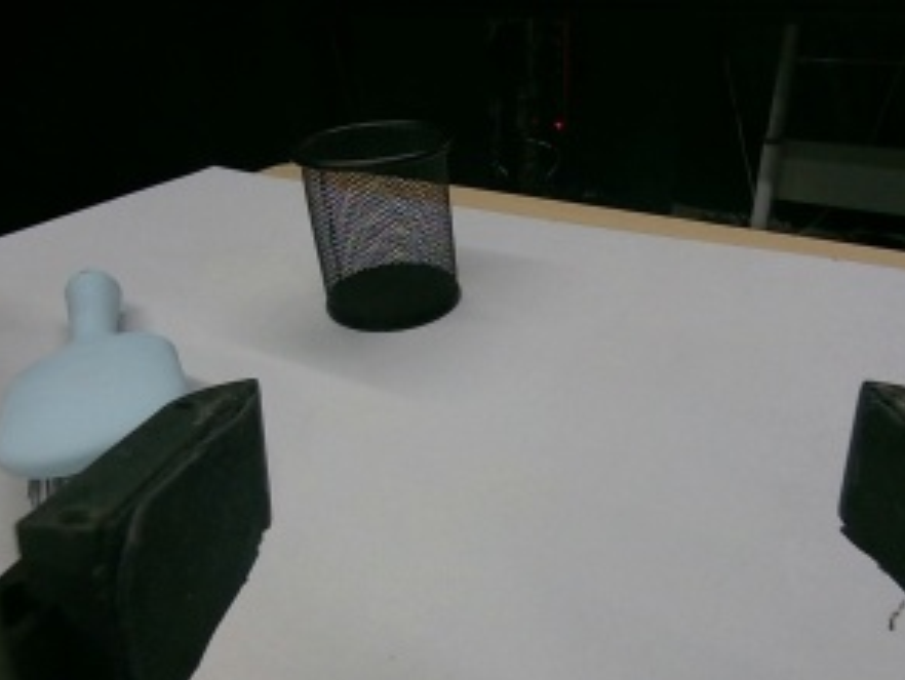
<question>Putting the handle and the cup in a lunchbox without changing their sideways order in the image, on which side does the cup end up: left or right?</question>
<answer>right</answer>
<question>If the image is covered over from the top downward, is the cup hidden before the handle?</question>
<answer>yes</answer>
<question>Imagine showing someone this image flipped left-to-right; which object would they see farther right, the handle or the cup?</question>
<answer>the handle</answer>
